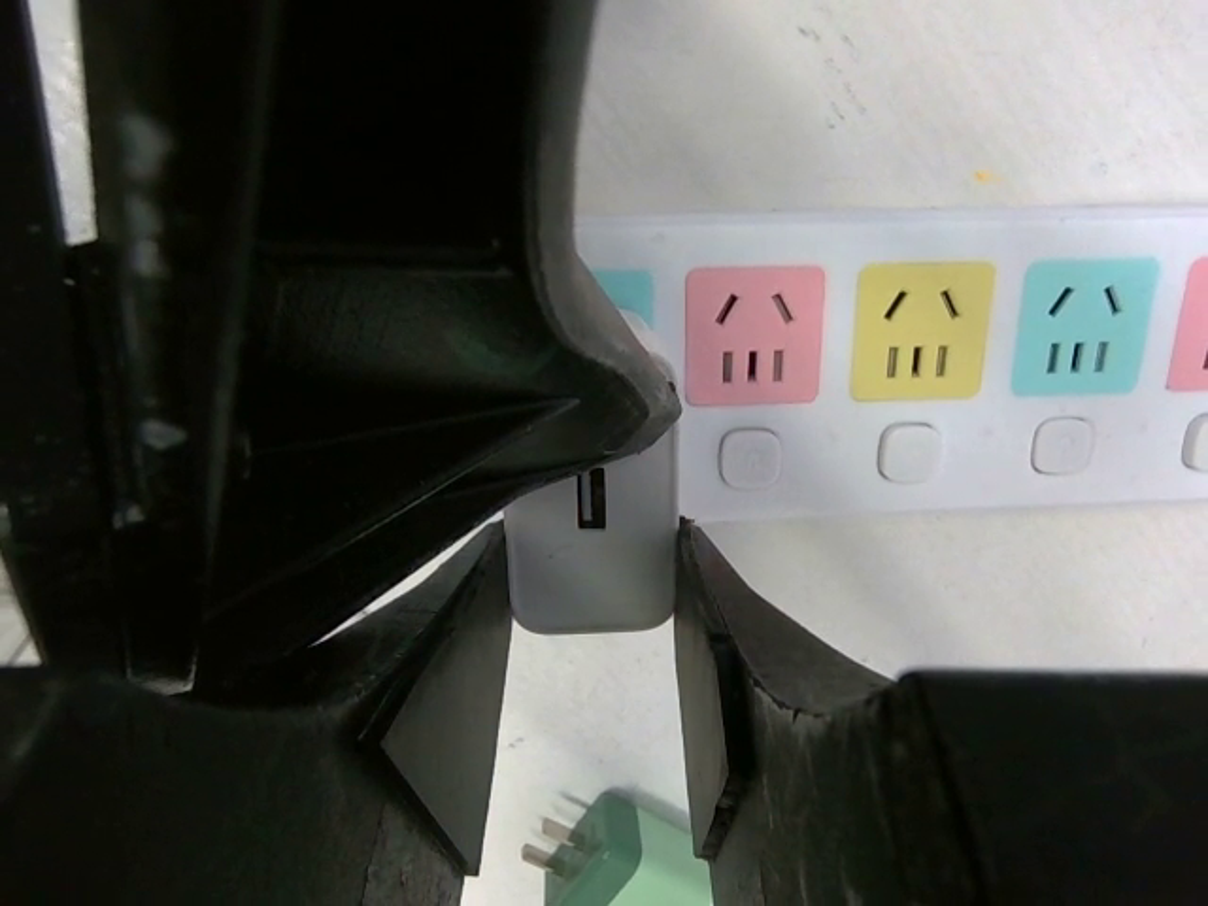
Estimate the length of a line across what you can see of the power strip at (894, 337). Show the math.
Real span ≈ 7.6 cm
Edge pixels: (892, 213), (898, 509)
Span in the image = √((898 - 892)² + (509 - 213)²) = 296 px
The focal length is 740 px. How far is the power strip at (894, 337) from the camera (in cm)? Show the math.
Distance from the camera = focal length · real span / span in the image = 740 · 7.6 / 296 = 19.0 cm
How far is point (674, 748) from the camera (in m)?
0.253
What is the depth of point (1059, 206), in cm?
20.4
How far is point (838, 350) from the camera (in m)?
0.182
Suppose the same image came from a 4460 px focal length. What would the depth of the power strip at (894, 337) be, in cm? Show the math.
Distance from the camera = focal length · real span / span in the image = 4460 · 7.6 / 296 = 114.5 cm
